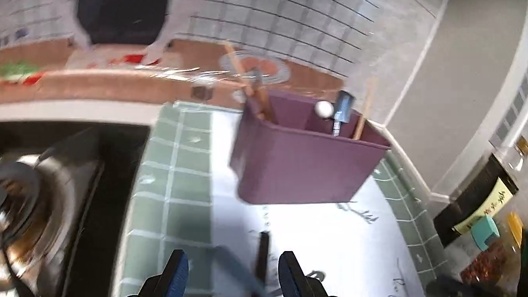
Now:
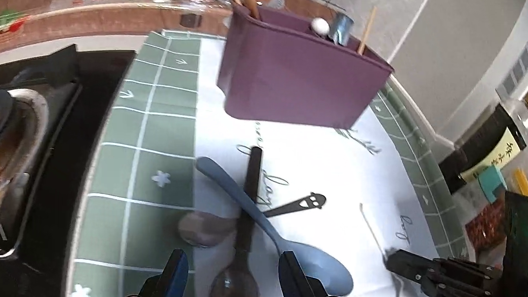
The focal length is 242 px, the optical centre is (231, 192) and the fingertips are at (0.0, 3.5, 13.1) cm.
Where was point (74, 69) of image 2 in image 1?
[95, 149]
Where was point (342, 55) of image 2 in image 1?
[343, 144]
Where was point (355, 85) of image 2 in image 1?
[354, 166]
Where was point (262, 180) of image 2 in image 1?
[270, 263]
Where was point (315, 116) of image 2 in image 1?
[318, 195]
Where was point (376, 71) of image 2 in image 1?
[374, 151]
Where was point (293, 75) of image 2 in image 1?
[298, 166]
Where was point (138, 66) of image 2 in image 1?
[155, 146]
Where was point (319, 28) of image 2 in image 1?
[322, 112]
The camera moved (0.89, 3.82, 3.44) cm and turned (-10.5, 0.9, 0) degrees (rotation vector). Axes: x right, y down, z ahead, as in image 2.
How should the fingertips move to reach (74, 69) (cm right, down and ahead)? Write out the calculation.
Match in image 1: (95, 149)
Lens distortion: too large to triangulate
Depth by eye ≈ 19.2 cm
Right of the camera ≈ -16.8 cm
Down from the camera ≈ -13.2 cm
Offset = (right, down, depth) - fingertips = (-16.8, -13.2, 19.2) - (0.0, 3.5, 13.1) = (-16.8, -16.7, 6.1) cm
Between the fingers? no
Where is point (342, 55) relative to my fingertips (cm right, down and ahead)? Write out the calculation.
Match in image 1: (343, 144)
Lens distortion: too large to triangulate
Depth by eye ≈ 18.6 cm
Right of the camera ≈ 10.6 cm
Down from the camera ≈ -13.1 cm
Offset = (right, down, depth) - fingertips = (10.6, -13.1, 18.6) - (0.0, 3.5, 13.1) = (10.6, -16.6, 5.5) cm
Between the fingers? no
